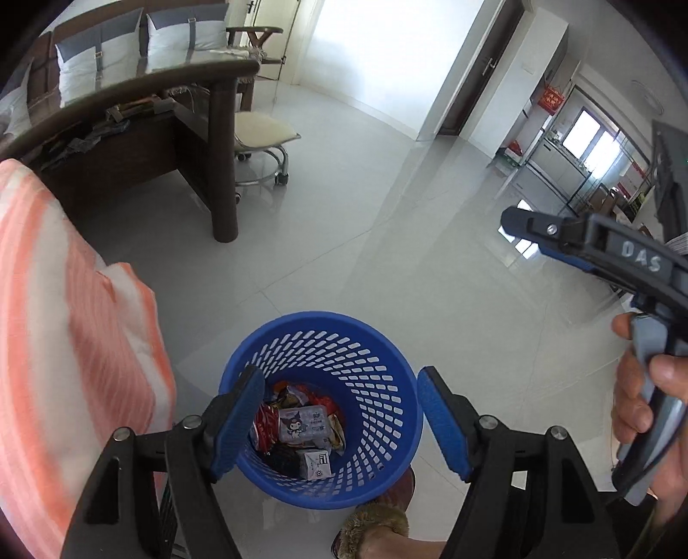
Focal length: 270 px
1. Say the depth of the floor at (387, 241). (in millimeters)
about 870 mm
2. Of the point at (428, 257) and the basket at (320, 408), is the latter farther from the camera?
nope
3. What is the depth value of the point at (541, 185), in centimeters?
about 299.1 cm
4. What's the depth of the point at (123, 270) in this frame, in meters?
about 0.186 m
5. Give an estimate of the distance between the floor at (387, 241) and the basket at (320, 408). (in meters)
about 0.619 m
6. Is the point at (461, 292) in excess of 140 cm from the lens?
nope
